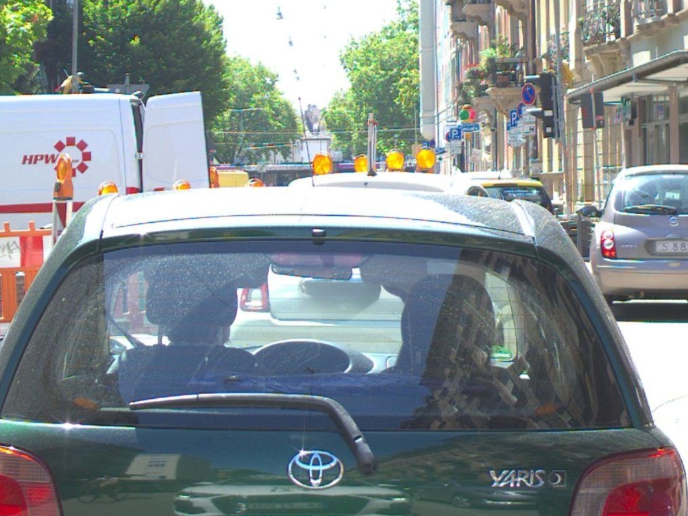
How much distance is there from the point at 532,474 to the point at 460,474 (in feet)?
0.51

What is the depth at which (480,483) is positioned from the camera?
4.43m

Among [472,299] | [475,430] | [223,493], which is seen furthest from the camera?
[472,299]

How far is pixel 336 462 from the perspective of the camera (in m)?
4.46

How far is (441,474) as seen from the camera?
446cm

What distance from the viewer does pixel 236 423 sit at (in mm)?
4757

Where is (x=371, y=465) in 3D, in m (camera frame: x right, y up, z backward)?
(0.05, -0.39, -4.44)

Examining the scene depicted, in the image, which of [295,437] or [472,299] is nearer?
[295,437]

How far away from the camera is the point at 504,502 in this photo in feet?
14.6

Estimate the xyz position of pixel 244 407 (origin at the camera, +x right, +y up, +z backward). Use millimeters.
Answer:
(-201, -299, -4735)

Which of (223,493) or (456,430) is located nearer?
(223,493)

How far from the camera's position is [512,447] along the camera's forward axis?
4.59 m

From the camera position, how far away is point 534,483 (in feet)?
14.7

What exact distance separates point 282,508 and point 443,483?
1.43 feet

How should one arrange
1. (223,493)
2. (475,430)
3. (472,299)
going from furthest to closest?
(472,299), (475,430), (223,493)

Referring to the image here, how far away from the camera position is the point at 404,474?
14.6 ft

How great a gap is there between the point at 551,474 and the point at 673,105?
4250 centimetres

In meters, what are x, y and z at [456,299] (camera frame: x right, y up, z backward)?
(0.27, -0.10, -5.58)

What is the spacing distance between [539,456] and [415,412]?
0.46 meters

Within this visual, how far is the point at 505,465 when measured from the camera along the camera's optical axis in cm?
449

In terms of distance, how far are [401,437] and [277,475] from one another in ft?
1.06

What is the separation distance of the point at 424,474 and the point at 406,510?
0.08 metres
